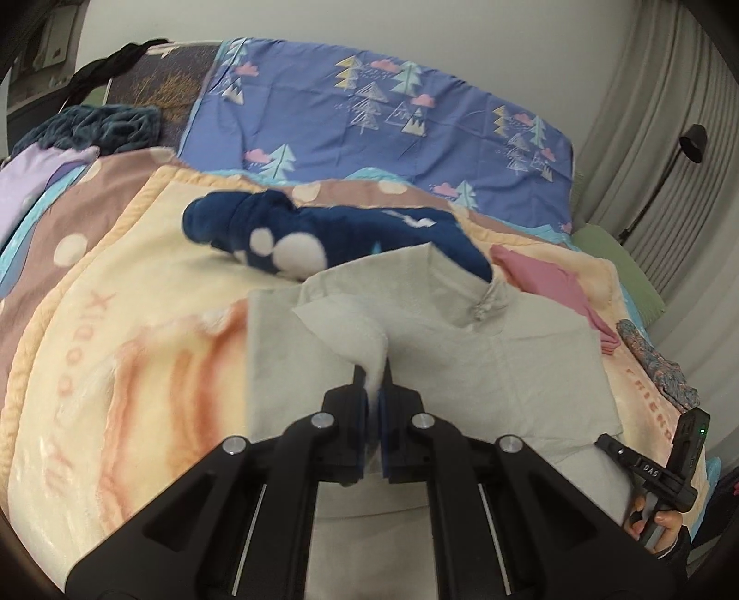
<question>Depth of the point at (519, 131) from the viewer?</question>
<answer>approx. 88.8 cm</answer>
<question>Which is closer: the point at (480, 261), the point at (433, 112)?</question>
<answer>the point at (480, 261)</answer>
<question>Checking: how far is the point at (475, 467) from my camera right now?</question>
<answer>approx. 6.5 cm</answer>
<question>Please compute the straight-line distance between the point at (519, 131) and the point at (197, 486).</question>
<answer>approx. 126.5 cm</answer>
<question>Can you estimate how far the point at (472, 146) is from the point at (560, 290)?</question>
<answer>approx. 67.5 cm</answer>
<question>Of the two, the point at (560, 290) and the point at (197, 486), which is closest to the camera?</question>
<answer>the point at (197, 486)</answer>
<question>From the camera, how far is the point at (472, 146)?</question>
<answer>approx. 87.6 cm</answer>
